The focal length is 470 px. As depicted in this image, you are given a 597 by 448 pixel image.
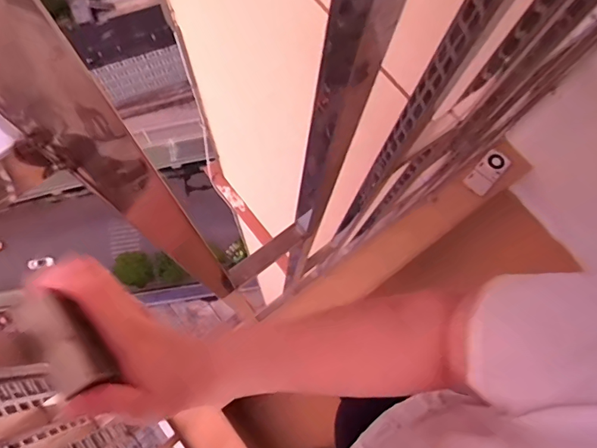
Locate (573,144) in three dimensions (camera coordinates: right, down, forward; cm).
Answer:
(79.1, -22.9, 139.5)

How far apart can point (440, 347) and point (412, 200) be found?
1.136 meters

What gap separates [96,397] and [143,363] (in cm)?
4.1

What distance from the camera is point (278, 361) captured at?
1.450 ft

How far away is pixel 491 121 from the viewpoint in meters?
1.135

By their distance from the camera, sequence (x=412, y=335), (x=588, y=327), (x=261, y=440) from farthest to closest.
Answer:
(x=261, y=440) → (x=588, y=327) → (x=412, y=335)

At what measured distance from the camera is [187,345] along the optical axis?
35.8 cm

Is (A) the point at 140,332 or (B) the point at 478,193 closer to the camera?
(A) the point at 140,332

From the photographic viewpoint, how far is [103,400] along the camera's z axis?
0.944 feet

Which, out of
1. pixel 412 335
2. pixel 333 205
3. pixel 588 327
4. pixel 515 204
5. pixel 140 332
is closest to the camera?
pixel 140 332

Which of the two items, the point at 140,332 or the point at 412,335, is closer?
the point at 140,332

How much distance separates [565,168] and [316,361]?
1354 mm

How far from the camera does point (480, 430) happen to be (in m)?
0.360

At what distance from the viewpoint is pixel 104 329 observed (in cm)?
30.4

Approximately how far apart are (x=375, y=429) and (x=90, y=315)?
34.7 centimetres

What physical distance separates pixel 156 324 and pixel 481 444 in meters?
0.241

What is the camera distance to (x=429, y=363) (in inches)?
16.43

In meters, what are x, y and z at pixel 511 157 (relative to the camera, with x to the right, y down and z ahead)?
(0.694, -0.217, 1.566)

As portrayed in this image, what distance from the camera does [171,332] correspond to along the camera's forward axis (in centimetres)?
35.2

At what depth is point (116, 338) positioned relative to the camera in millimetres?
308

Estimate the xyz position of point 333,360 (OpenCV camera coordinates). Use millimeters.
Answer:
(32, 126, 434)

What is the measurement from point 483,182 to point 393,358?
124.1 cm
